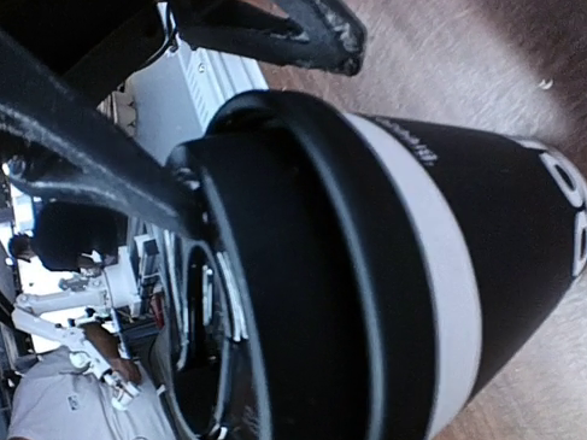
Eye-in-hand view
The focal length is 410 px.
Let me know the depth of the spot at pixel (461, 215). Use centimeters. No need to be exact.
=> 6 cm from the camera.
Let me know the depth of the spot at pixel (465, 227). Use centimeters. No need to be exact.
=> 6 cm from the camera.
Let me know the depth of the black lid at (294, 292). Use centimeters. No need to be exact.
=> 6 cm from the camera.
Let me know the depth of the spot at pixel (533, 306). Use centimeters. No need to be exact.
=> 8 cm from the camera.
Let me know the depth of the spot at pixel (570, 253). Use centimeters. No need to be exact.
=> 9 cm from the camera.
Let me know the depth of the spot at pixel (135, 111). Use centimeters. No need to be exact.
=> 71 cm from the camera.
